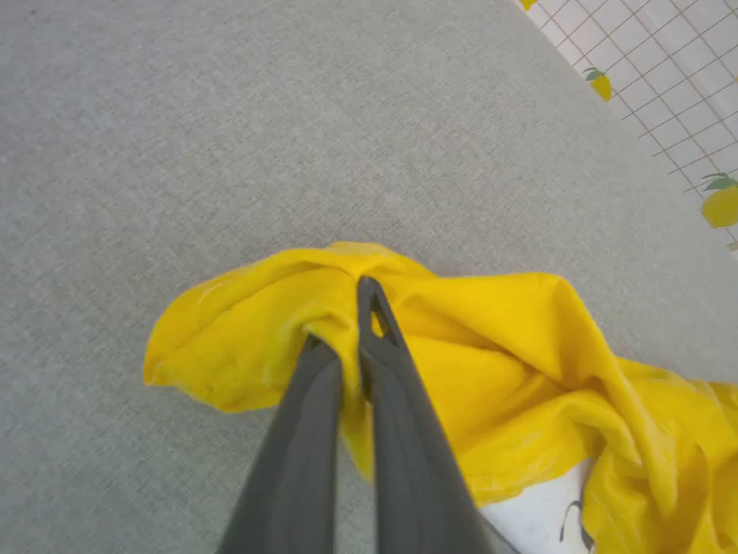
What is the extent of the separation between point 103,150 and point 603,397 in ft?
0.84

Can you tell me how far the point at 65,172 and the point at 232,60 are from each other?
0.10m

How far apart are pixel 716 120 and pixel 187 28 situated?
0.85 m

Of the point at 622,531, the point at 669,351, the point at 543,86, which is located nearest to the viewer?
the point at 622,531

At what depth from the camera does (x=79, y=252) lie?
0.14m

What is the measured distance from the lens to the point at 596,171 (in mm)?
296

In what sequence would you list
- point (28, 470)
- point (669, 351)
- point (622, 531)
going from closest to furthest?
point (28, 470), point (622, 531), point (669, 351)

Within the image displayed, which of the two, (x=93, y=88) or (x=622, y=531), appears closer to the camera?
(x=93, y=88)

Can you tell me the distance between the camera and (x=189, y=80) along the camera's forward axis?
184 millimetres

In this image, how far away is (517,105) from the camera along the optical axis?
0.926 feet

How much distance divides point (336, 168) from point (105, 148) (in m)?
0.11

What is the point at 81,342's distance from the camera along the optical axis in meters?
0.14

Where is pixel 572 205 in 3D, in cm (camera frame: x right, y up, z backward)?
(13.9, 4.9, -26.6)

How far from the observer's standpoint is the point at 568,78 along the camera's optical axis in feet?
1.10

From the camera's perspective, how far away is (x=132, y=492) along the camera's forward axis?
0.440 ft

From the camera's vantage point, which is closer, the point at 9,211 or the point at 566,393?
the point at 9,211

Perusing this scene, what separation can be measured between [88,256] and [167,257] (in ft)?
0.10

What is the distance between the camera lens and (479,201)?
23.0 centimetres

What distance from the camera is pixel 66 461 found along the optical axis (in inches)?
5.06

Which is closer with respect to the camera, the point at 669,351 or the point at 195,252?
the point at 195,252

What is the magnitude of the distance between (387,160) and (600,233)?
0.536ft

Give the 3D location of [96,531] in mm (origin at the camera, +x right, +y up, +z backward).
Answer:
(-99, -93, -128)

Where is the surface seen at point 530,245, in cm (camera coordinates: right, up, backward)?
(9.8, 2.0, -23.5)
